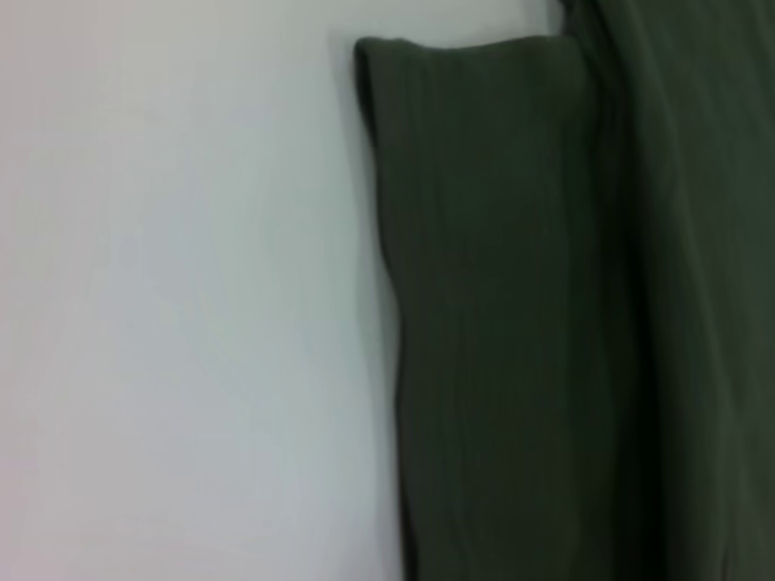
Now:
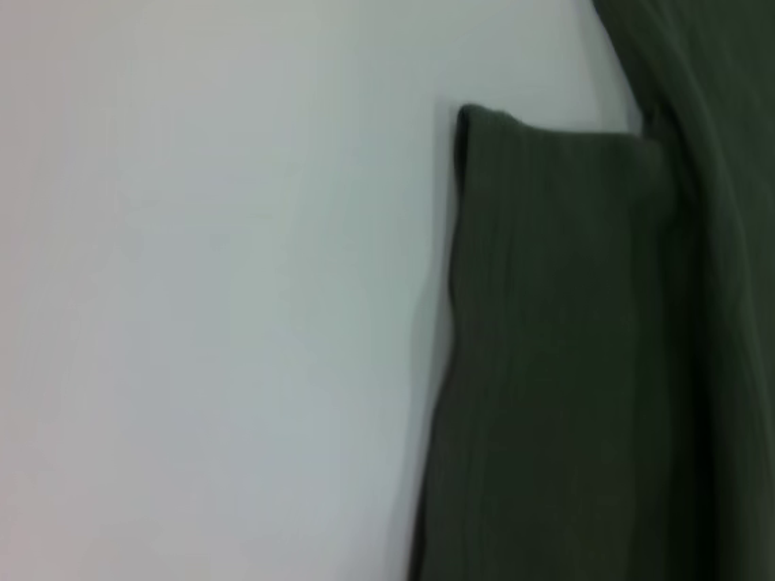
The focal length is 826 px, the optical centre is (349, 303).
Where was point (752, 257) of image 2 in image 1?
[681, 158]
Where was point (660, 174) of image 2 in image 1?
[581, 69]
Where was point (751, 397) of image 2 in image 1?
[680, 300]
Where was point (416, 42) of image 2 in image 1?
out of view
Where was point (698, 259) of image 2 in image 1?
[623, 157]
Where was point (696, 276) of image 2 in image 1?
[622, 176]
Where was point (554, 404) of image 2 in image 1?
[473, 317]
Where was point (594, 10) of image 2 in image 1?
out of view
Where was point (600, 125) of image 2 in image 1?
[517, 19]
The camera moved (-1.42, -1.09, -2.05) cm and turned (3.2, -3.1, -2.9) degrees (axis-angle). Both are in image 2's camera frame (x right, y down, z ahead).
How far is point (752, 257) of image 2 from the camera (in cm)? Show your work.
In image 1: (681, 158)
Lens distortion: small
With the camera's turn undone = (681, 158) rotated by (-3.2, 3.1, 2.9) degrees = (737, 221)
Shift in y = 221 − 257 = -36 px
Pixels from centre = 221 − 303 = -82 px
Depth = (focal length × move down − pixels from centre × move ahead) / shift = (826 × (-1.09) − (-82) × (-2.05)) / (-36) = (-900.34 − 168.1) / (-36) = -1068.44 / (-36) = 29.7 cm
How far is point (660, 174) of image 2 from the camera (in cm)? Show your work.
In image 1: (581, 69)
Lens distortion: small
With the camera's turn undone = (581, 69) rotated by (-3.2, 3.1, 2.9) degrees = (637, 128)
Shift in y = 128 − 174 = -46 px
Pixels from centre = 128 − 303 = -175 px
Depth = (focal length × move down − pixels from centre × move ahead) / shift = (826 × (-1.09) − (-175) × (-2.05)) / (-46) = (-900.34 − 358.75) / (-46) = -1259.09 / (-46) = 27.4 cm
